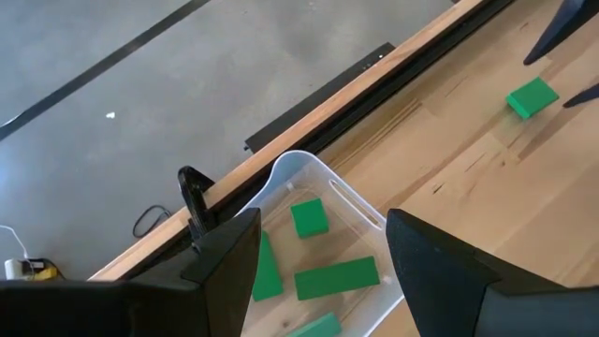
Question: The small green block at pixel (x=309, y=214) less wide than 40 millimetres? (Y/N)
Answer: Y

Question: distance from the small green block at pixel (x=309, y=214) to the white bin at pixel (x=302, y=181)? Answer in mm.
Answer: 51 millimetres

